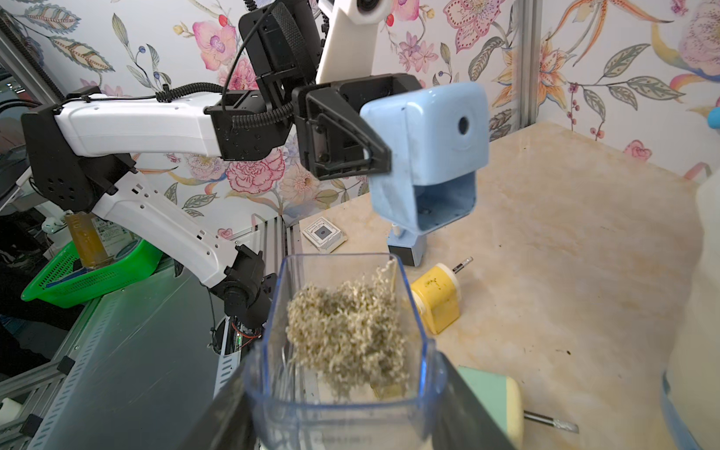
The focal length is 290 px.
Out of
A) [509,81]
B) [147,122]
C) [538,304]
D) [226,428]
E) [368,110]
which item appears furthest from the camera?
[509,81]

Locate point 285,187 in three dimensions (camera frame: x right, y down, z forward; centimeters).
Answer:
(-21.5, -10.1, 81.3)

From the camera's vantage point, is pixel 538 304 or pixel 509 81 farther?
pixel 509 81

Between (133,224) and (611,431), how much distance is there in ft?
1.98

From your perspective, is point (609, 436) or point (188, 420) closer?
point (609, 436)

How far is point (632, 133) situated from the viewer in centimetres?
60.1

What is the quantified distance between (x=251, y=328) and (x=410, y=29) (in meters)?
0.69

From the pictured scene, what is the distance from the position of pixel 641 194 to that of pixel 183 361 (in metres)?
0.90

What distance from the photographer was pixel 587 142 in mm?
691

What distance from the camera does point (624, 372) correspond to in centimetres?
37.8

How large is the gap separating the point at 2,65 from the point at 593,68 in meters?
1.16

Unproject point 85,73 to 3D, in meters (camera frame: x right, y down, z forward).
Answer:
(-0.569, -0.292, 0.553)

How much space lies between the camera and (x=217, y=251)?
1.471ft

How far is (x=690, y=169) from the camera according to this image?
1.765 ft

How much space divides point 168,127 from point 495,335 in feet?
1.60

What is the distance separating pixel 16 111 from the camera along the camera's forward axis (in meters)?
0.53

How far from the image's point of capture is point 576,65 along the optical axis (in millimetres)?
653

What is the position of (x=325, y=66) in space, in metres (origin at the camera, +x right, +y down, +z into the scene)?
(-0.027, -0.111, 0.212)

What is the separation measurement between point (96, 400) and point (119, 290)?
13.33 inches

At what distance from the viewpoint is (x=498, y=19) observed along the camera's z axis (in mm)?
699

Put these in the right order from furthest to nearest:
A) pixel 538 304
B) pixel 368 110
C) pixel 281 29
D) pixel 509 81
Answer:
pixel 509 81, pixel 538 304, pixel 281 29, pixel 368 110

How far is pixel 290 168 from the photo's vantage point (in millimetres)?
787
